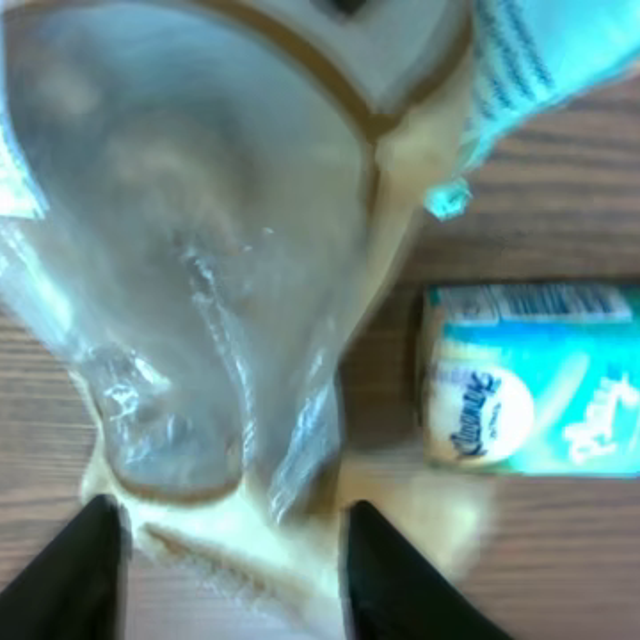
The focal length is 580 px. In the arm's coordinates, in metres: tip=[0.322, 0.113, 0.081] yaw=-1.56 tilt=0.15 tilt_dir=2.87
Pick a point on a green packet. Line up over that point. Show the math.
Green packet: at (575, 367)
Where the gripper would land: (259, 309)
Gap right in the image: about 0.080 m
Gap up in the image: about -0.007 m
Image right, in the arm's axes = (cos(yaw), sin(yaw)) = (cos(-1.56), sin(-1.56)) = (0.011, -1.000)
Image up, in the arm's axes = (-sin(yaw), cos(yaw)) = (1.000, 0.011)
Move = gap right * image right + gap up * image up = 0.080 * (0.011, -1.000) + (-0.007) * (1.000, 0.011) = (-0.006, -0.080) m
Target = tip + move = (0.322, 0.113) + (-0.006, -0.080) = (0.316, 0.033) m
Length of the move = sqrt((-0.006)^2 + (-0.080)^2) = 0.080 m
Lined up before moving (within 0.02 m)? 0.080 >= 0.02, so no
